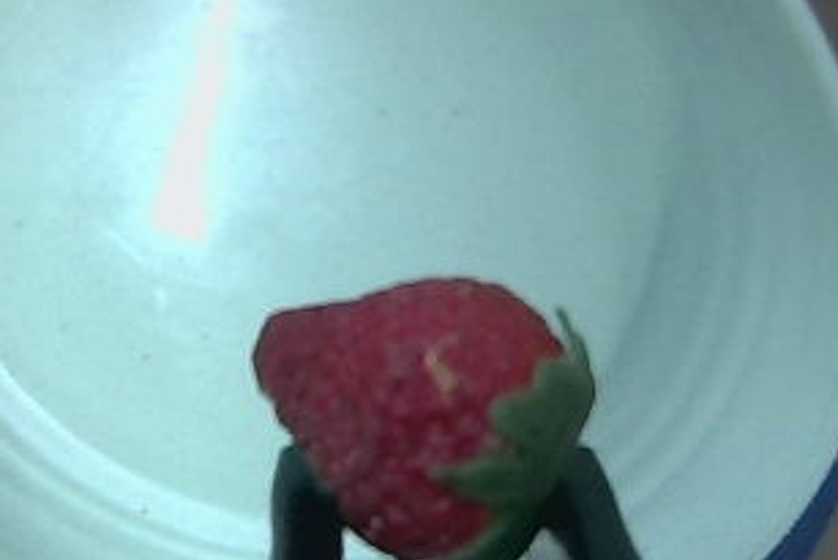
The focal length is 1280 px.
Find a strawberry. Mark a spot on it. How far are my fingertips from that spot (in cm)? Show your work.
Where the fingertips would meet: at (440, 519), depth ≈ 15.9 cm
Strawberry: at (432, 402), depth ≈ 13.6 cm
Forward = object depth - fingertip depth = 13.6 - 15.9 = -2.3 cm
Right of the fingertips ≈ -0.3 cm
Down from the fingertips ≈ -1.8 cm
Straight-line distance = √(forward² + right² + down²) = √((-2.3)² + (-0.3)² + (-1.8)²) = 2.9 cm
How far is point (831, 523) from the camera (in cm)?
24.8
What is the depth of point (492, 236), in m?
0.223
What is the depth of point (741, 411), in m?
0.221
